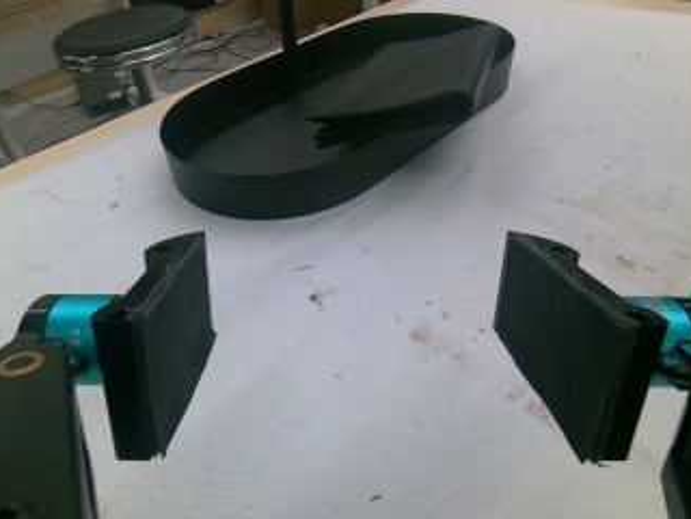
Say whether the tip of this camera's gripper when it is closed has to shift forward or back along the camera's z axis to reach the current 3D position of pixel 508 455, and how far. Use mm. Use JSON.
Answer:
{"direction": "forward", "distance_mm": 49}

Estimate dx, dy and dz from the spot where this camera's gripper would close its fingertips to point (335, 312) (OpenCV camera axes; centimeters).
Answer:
(-0.6, 1.7, 10.0)

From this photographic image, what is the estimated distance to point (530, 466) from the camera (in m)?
0.160

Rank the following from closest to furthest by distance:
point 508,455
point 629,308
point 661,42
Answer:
point 629,308, point 508,455, point 661,42

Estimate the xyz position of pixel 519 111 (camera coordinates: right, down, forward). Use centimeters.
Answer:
(12.3, -10.6, 34.4)

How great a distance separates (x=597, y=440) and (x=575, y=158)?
0.828 ft

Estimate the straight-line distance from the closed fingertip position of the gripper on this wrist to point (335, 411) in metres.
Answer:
0.081

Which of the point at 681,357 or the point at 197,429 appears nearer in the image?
the point at 681,357

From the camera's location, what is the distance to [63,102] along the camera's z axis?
203.5 cm

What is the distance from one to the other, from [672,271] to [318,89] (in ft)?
0.927

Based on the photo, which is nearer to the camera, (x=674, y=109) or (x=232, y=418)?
(x=232, y=418)

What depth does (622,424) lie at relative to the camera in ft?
0.255

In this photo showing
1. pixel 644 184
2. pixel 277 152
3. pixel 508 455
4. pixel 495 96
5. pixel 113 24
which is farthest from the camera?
pixel 113 24

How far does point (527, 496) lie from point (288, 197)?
17.6 cm

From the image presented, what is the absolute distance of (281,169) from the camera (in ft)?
0.998

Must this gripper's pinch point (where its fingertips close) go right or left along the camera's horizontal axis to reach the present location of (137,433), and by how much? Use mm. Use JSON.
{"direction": "left", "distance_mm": 36}

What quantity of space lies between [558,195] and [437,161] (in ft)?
0.243

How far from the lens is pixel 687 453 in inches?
2.89

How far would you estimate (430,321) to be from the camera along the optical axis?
20.7cm

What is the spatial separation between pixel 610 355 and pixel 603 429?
0.041 ft

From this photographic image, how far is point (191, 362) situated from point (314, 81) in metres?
0.355

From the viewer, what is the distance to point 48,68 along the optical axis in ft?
5.043

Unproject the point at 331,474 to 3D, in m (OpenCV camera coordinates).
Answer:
(-0.005, 0.074, 0.160)

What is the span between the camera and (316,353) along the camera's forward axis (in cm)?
19.8

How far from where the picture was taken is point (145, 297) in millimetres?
76

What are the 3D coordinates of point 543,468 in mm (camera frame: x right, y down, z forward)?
(65, 69, 160)

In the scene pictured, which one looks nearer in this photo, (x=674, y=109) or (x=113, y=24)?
(x=674, y=109)
